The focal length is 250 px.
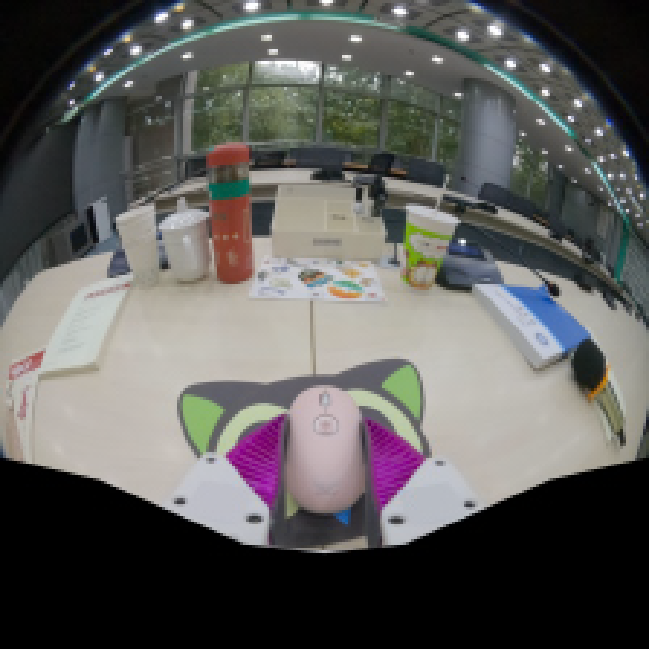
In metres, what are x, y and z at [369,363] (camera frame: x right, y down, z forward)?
(0.050, 0.044, 0.278)

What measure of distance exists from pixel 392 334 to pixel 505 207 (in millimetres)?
3636

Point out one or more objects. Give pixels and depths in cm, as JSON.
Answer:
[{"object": "white-green cup", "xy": [430, 241], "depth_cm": 34.8}, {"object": "silver jug", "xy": [183, 244], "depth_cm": 32.9}, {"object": "grey cat-shaped mouse mat", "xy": [256, 401], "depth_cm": 23.0}, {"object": "pale pink computer mouse", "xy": [323, 444], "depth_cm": 13.3}, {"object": "beige table", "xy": [175, 363], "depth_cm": 25.5}, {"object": "red-orange stacked container", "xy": [230, 210], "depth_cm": 32.2}]

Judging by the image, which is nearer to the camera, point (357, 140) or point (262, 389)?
point (262, 389)

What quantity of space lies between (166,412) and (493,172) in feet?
14.409

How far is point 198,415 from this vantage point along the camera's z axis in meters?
0.209

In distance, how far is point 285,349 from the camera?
0.291 meters

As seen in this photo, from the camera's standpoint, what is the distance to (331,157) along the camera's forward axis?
2.138m

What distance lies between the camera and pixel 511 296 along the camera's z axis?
0.396 meters

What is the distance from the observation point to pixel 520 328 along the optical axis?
0.313m

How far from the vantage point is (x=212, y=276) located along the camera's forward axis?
0.411m

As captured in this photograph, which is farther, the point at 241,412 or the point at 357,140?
the point at 357,140

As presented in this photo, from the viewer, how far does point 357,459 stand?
132 mm

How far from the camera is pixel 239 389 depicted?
238 mm

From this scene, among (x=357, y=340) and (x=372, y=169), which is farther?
(x=372, y=169)

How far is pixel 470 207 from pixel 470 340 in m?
1.568

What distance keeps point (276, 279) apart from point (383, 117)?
17.497 ft

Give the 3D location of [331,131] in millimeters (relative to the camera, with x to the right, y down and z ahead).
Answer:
(132, -3689, 3839)
